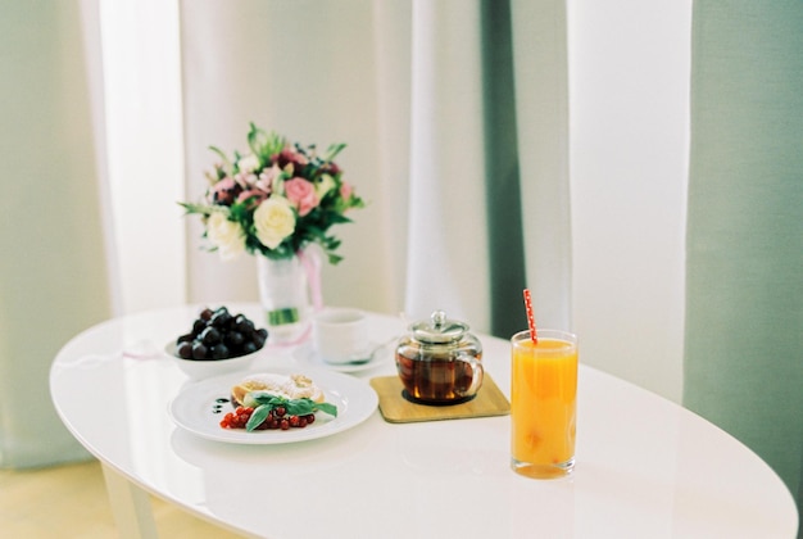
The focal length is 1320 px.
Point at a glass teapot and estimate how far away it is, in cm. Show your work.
Pixel: (439, 361)
Endpoints: (423, 321), (456, 403)
Apparent size = √((456 - 423)² + (403 - 321)²) = 88 px
Real size ≈ 11.2 cm
Distance = focal length × real size / apparent size = 1320 × 11.2 / 88 = 168.0 cm
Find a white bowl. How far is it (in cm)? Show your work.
Pixel: (211, 363)
Endpoints: (173, 361), (250, 365)
Apparent size = √((250 - 173)² + (365 - 361)²) = 77 px
Real size ≈ 10.5 cm
Distance = focal length × real size / apparent size = 1320 × 10.5 / 77 = 180.0 cm
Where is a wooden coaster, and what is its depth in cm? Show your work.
Pixel: (436, 412)
Endpoints: (380, 402), (509, 406)
Apparent size = √((509 - 380)² + (406 - 402)²) = 129 px
Real size ≈ 16.6 cm
Distance = focal length × real size / apparent size = 1320 × 16.6 / 129 = 169.9 cm
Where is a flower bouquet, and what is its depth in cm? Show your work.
Pixel: (277, 221)
Endpoints: (264, 131), (293, 339)
Apparent size = √((293 - 264)² + (339 - 131)²) = 210 px
Real size ≈ 31.8 cm
Distance = focal length × real size / apparent size = 1320 × 31.8 / 210 = 199.9 cm
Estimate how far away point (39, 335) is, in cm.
263.6
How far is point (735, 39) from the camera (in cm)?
182.7
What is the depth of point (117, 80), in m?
2.659
